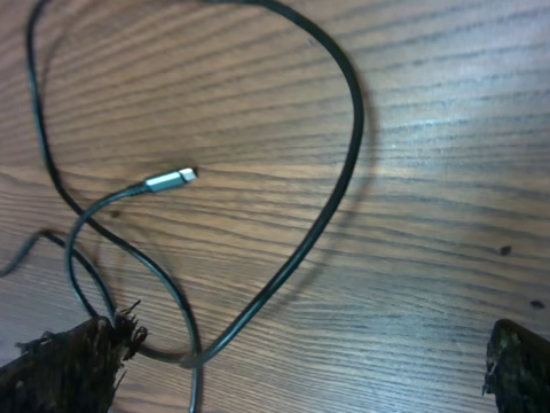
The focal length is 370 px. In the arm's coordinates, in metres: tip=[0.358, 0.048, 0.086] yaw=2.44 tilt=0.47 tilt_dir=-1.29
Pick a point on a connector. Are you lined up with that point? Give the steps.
Connector: pixel (169, 181)
Going straight down, the gripper lands at: (386, 245)
Gap right in the picture ≈ -0.128 m
Gap up in the picture ≈ 0.026 m
Picture right, in the arm's axes = (cos(yaw), sin(yaw)) = (cos(2.44), sin(2.44)) = (-0.764, 0.645)
Picture up, in the arm's axes = (-sin(yaw), cos(yaw)) = (-0.645, -0.764)
Move = gap right * picture right + gap up * picture up = -0.128 * (-0.764, 0.645) + 0.026 * (-0.645, -0.764) = (0.081, -0.102) m
New position = tip + move = (0.358, 0.048) + (0.081, -0.102) = (0.439, -0.054) m
Length of the move = sqrt(0.081^2 + (-0.102)^2) = 0.130 m
Lined up (within 0.02 m)? 0.130 >= 0.02, so no
